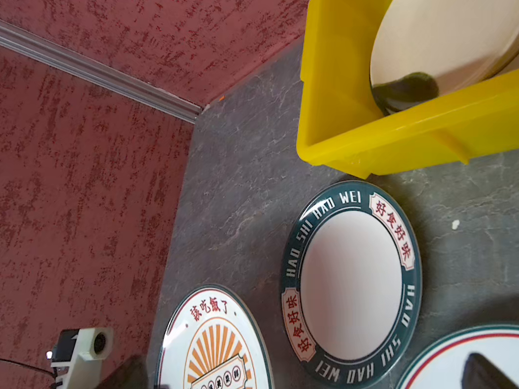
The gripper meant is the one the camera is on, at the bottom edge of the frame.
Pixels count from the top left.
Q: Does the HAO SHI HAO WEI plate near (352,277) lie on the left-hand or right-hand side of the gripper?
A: right
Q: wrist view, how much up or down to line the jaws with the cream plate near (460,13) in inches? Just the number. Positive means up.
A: 3.5
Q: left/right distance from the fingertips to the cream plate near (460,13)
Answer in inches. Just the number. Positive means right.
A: 5.3
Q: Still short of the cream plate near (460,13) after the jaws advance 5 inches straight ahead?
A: yes
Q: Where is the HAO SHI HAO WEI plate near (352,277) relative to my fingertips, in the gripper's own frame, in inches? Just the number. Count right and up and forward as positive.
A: 2.0, -5.1, 7.7
